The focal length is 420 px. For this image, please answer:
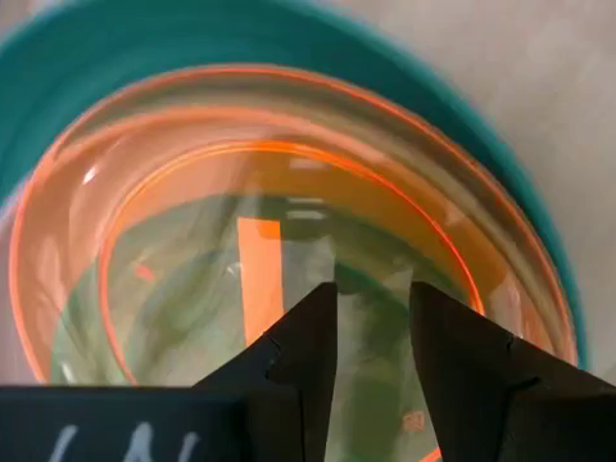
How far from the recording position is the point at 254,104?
135 mm

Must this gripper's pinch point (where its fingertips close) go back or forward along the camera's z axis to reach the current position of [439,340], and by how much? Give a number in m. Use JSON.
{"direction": "back", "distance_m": 0.028}

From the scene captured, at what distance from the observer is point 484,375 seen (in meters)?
0.06

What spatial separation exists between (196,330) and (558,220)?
13.3cm

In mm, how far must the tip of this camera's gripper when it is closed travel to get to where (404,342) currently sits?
32

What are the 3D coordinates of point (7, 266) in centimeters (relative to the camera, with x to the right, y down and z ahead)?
(-10.1, 1.2, 14.5)

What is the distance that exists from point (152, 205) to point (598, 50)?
0.504 feet

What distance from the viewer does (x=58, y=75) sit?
14.6 cm

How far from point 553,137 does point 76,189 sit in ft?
0.53

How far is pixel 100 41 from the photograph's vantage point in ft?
0.45

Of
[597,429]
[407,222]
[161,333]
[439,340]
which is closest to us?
[597,429]

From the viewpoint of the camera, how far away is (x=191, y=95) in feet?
0.46

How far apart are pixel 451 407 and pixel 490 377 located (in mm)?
19

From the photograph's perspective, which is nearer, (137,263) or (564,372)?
(564,372)

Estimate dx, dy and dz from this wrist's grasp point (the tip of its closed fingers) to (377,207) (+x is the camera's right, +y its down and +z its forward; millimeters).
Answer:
(5, -28, 23)

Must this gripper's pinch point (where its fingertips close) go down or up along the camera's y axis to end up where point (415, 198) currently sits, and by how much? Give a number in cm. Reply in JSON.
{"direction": "up", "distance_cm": 3.0}

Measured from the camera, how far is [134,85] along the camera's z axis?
0.14 metres

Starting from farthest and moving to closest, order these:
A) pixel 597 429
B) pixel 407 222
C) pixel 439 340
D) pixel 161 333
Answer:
pixel 161 333 → pixel 407 222 → pixel 439 340 → pixel 597 429

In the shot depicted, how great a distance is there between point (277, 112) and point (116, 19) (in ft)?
0.19

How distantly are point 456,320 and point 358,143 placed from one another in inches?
2.71

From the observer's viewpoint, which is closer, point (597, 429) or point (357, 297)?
point (597, 429)

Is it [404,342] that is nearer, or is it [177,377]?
[404,342]

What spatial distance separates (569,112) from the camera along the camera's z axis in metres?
0.13

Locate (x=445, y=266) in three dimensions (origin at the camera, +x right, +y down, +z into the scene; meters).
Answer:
(0.044, 0.011, 0.130)

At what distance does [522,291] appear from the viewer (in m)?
0.13

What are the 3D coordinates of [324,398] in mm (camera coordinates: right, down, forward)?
(3, 32, 78)

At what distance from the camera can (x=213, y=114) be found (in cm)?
13.8
